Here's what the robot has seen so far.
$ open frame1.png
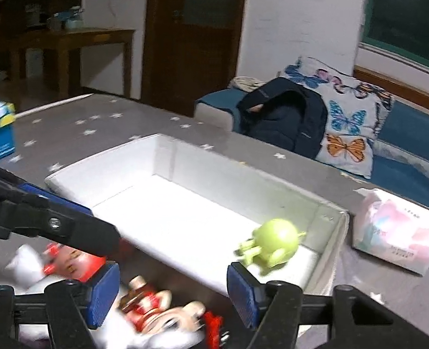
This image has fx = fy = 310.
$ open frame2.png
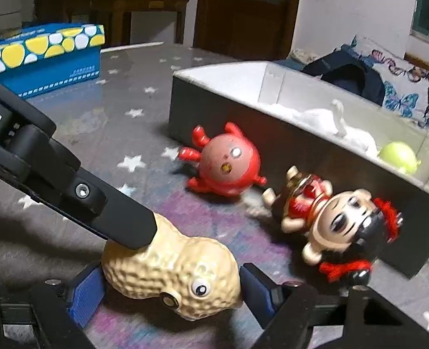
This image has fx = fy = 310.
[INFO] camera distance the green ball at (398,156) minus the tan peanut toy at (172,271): 175mm.
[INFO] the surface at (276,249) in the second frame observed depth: 216mm.
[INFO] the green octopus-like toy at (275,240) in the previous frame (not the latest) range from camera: 314mm.
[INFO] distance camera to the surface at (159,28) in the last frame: 2648mm.
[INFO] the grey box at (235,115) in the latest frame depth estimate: 263mm.
